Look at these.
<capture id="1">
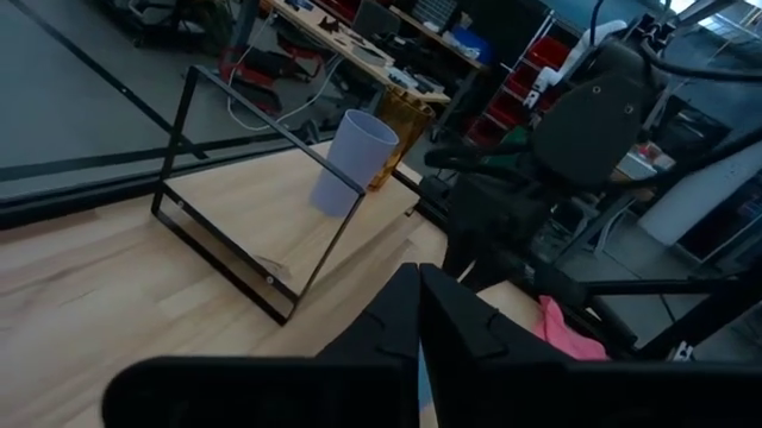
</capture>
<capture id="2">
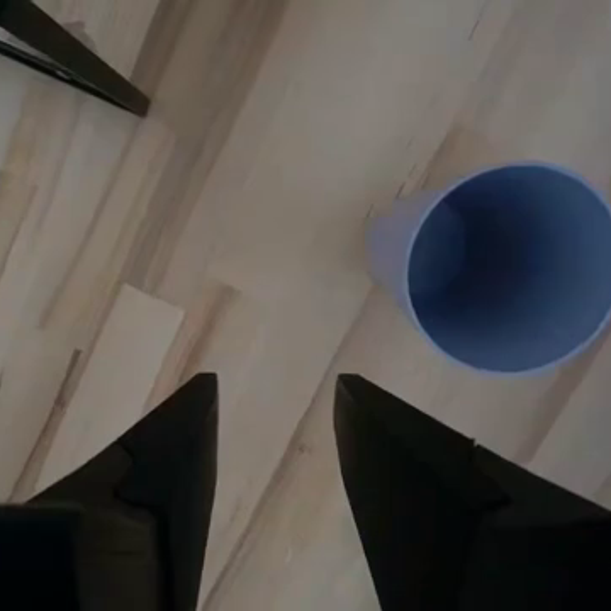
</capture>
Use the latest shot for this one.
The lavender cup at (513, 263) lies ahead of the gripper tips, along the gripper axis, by 15.7cm.
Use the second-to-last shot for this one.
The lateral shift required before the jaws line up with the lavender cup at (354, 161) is 4.8cm left.
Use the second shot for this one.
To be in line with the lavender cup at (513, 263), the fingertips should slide 12.4cm right.
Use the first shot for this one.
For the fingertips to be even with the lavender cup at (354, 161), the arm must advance 37.6cm.
